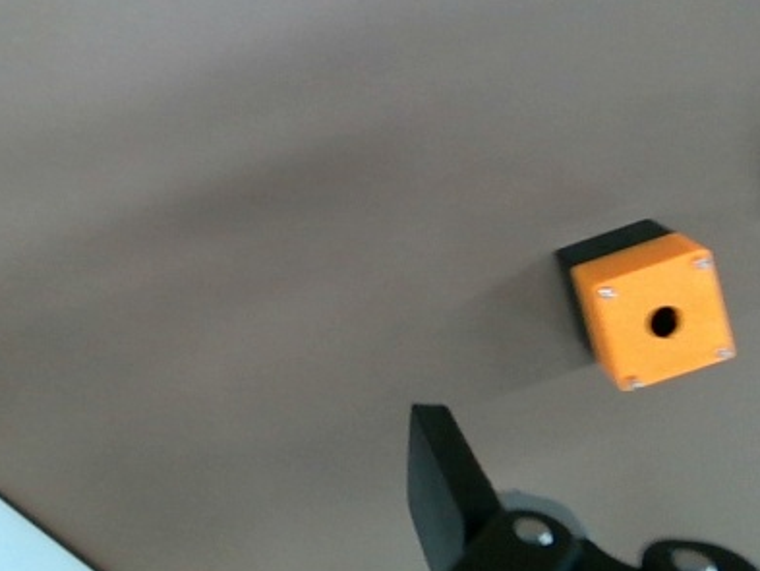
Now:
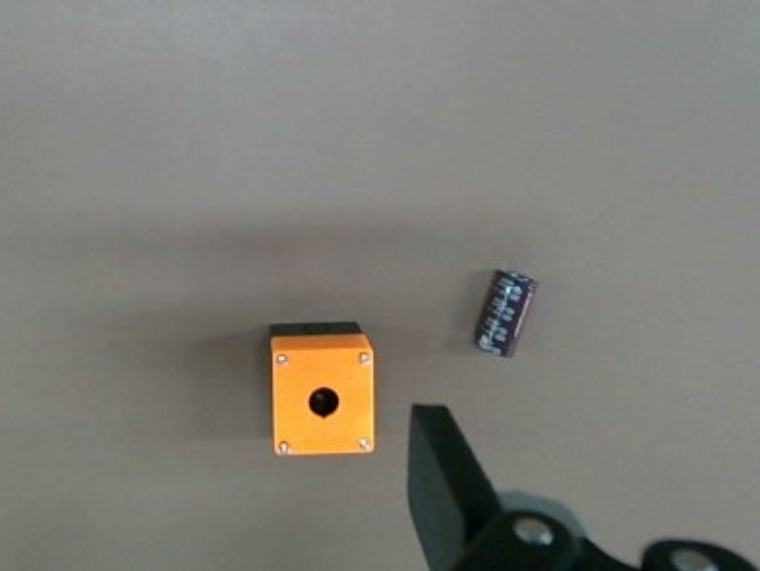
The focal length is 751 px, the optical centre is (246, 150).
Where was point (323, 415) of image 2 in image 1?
[669, 335]
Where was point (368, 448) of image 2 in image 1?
[729, 354]
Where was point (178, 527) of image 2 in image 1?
[511, 485]
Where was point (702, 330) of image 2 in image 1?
out of view
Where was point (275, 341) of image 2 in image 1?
[580, 271]
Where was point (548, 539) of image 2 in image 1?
on the gripper
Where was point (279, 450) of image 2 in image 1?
[627, 385]
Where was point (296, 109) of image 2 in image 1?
[521, 5]
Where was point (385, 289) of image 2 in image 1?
[674, 172]
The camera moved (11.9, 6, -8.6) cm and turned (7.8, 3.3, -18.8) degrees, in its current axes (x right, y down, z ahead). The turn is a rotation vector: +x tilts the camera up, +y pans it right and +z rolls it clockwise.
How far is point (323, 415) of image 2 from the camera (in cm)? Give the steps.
In image 1: (669, 335)
Lens distortion: small
Corrected for the turn = (669, 335) rotated by (-7.8, -3.3, 18.8) degrees = (536, 565)
Disparity in x = 536 − 323 = 213 px
Pixels from centre = 536 − 246 = 290 px
Depth = (focal length × move right − pixels from centre × move ahead) / disparity = (751 × 11.9 − 290 × (-8.6)) / 213 = (8936.9 − (-2494)) / 213 = 11430.9 / 213 = 53.7 cm
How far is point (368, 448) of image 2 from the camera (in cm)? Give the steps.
In image 1: (729, 354)
Lens distortion: small
Corrected for the turn = (729, 354) rotated by (-7.8, -3.3, 18.8) degrees = (588, 604)
Disparity in x = 588 − 368 = 220 px
Pixels from centre = 588 − 246 = 342 px
Depth = (focal length × move right − pixels from centre × move ahead) / disparity = (751 × 11.9 − 342 × (-8.6)) / 220 = (8936.9 − (-2941.2)) / 220 = 11878.1 / 220 = 54.0 cm
